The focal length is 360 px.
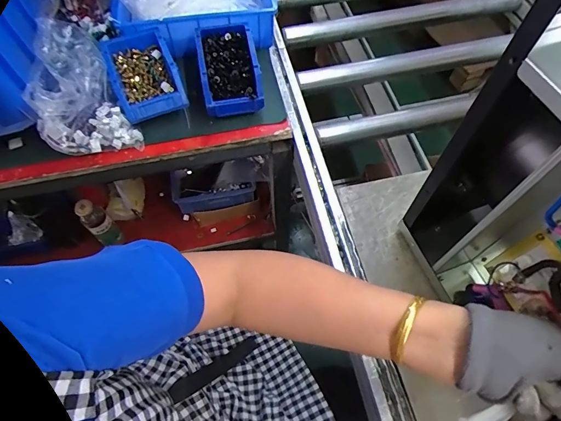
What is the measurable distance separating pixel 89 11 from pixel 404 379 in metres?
0.827

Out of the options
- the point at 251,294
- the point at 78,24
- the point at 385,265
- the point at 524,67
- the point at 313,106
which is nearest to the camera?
the point at 524,67

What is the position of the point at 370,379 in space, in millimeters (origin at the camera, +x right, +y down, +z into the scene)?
(115, 217, 458)

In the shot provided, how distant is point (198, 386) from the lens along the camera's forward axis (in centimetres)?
47.4

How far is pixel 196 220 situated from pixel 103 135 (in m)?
0.412

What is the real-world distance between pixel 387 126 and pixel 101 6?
0.635 m

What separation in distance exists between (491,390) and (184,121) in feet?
1.870

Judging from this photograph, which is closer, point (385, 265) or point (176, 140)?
point (385, 265)

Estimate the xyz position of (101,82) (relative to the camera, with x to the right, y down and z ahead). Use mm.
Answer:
(-326, -233, 650)

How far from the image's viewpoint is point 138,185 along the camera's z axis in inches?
39.67

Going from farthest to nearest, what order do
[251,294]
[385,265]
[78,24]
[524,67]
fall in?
[78,24] → [385,265] → [251,294] → [524,67]

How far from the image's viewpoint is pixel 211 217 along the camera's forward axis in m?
0.968

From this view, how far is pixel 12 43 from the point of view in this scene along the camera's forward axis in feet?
1.946

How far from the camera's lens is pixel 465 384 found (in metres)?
0.272

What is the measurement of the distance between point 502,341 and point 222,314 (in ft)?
0.770

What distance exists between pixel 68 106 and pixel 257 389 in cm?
54.6

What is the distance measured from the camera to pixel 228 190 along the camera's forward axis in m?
0.919

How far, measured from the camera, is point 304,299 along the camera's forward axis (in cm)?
31.7

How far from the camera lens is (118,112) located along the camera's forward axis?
589 millimetres

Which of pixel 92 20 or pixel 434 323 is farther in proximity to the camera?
pixel 92 20

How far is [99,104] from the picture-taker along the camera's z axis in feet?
1.948

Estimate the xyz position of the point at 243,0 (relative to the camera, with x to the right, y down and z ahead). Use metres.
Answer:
(-0.079, -0.447, 0.758)

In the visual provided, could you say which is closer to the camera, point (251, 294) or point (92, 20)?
point (251, 294)
